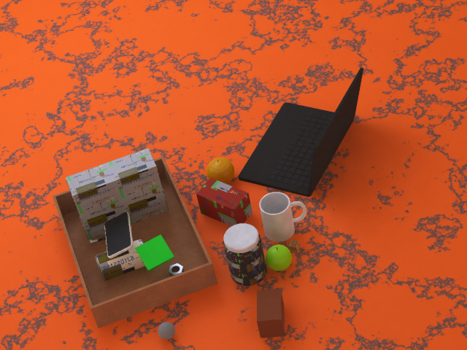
The depth of the box seen at (117, 192) is 9 ft.
Along the camera's viewing axis, the ball seen at (166, 330) is 8 ft out.
The point at (44, 165) is at a depth of 10 ft.
Looking through the camera, the jar seen at (244, 254) is about 9 ft away.
From where the picture was taken, the point at (238, 21) is about 11 ft away.
